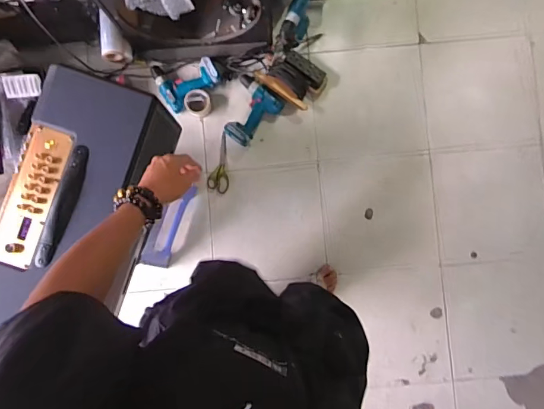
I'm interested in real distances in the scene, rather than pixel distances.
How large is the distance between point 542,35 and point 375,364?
4.220 feet

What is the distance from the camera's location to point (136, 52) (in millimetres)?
1433

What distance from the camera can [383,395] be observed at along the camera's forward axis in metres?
1.389

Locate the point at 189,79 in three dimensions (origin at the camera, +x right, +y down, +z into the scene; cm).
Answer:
(-28.3, -43.0, 141.8)

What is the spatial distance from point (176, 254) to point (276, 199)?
1.288 ft

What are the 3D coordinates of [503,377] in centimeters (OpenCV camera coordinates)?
(78.8, 58.9, 140.2)

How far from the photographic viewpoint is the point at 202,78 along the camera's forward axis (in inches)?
54.68

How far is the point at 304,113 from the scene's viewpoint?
1.458 metres

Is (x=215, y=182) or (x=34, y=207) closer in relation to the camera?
(x=34, y=207)

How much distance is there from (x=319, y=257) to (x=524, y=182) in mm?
767

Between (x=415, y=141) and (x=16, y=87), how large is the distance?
51.24 inches

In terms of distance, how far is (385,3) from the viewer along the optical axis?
146.4cm

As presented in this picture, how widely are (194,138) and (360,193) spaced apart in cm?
60.7

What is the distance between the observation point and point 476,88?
1.466 meters

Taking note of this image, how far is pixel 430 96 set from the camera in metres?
1.469

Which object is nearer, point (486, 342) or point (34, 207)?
point (34, 207)

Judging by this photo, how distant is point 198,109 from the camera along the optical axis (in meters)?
1.418

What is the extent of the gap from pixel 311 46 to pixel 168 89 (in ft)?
1.714

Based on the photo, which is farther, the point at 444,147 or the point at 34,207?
the point at 444,147

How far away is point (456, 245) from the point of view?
1431 mm

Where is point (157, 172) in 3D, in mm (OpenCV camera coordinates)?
(-175, -49, 630)
